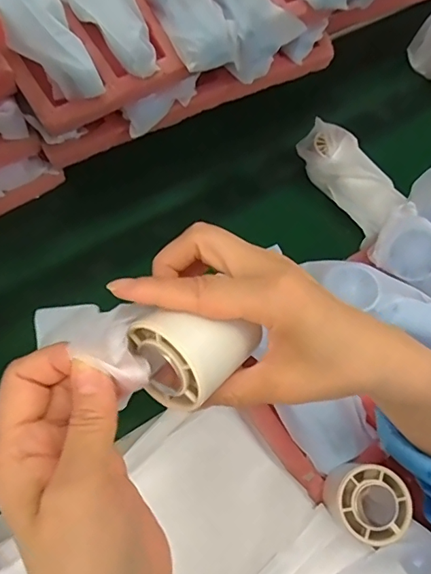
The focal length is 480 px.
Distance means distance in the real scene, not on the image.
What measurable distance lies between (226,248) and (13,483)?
5.71 inches

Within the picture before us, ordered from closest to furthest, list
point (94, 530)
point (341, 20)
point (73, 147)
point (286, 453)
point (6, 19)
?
point (94, 530) → point (286, 453) → point (6, 19) → point (73, 147) → point (341, 20)

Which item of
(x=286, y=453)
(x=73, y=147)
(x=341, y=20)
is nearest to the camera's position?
(x=286, y=453)

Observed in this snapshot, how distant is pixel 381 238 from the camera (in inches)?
18.81

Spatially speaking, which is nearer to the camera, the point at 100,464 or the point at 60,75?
the point at 100,464

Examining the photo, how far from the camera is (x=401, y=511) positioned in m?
0.343

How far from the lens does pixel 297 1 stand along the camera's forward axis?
2.035ft

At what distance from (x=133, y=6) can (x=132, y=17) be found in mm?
26

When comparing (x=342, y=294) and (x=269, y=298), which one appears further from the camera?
(x=342, y=294)

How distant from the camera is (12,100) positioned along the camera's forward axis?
0.550 meters

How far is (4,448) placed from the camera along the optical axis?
0.200 meters

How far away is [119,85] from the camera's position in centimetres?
55.2

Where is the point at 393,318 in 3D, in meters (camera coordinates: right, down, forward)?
(0.166, 0.030, 0.443)

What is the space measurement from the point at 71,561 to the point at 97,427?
48 mm

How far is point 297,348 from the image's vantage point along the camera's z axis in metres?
0.240

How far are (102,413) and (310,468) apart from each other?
0.845 ft

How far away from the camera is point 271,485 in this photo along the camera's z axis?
395mm

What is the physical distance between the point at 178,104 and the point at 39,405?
50.1 cm

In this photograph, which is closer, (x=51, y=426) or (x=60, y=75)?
(x=51, y=426)

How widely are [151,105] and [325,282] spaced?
12.46 inches

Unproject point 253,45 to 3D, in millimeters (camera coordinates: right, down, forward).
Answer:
(45, -289, 571)

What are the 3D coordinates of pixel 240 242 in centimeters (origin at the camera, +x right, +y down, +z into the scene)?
(1.4, -2.5, 26.2)

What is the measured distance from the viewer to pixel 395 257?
1.553 feet
